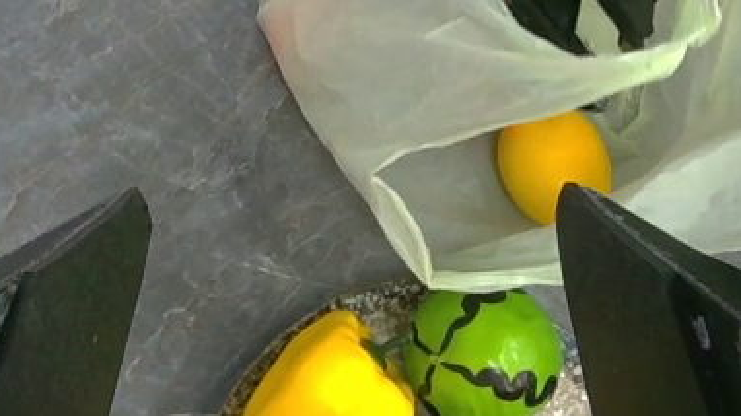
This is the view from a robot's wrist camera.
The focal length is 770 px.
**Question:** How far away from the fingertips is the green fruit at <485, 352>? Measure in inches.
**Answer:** 10.1 in

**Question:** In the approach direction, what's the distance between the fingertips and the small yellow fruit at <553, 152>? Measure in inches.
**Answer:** 7.8 in

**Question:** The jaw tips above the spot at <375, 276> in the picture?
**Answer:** Yes

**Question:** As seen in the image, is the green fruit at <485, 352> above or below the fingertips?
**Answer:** Below

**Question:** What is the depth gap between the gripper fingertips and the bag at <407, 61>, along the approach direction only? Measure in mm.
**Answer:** 158 mm

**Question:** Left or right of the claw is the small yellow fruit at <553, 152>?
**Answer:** Right

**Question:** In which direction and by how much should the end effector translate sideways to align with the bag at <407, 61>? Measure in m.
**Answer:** 0.024 m right

